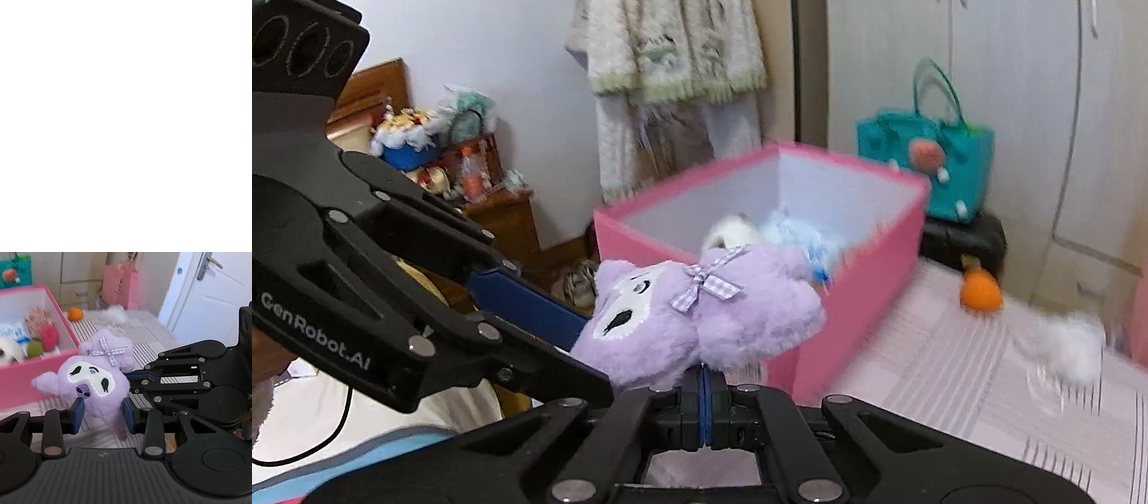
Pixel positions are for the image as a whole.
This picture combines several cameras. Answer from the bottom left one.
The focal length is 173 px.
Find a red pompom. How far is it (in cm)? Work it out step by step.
Location: (48, 335)
Endpoints: (46, 325), (53, 350)
Size in pixels = √((53 − 46)² + (350 − 325)²) = 26 px
True size ≈ 6.1 cm
Distance = focal length × true size ÷ size in pixels = 173 × 6.1 ÷ 26 = 40.6 cm
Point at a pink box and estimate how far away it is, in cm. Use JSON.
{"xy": [13, 385], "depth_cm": 23.9}
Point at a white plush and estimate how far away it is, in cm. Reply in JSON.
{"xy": [2, 352], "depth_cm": 29.2}
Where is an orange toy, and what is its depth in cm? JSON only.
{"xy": [75, 314], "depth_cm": 49.9}
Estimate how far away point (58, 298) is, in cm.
119.7
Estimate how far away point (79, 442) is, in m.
0.264
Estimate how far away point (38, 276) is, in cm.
99.4
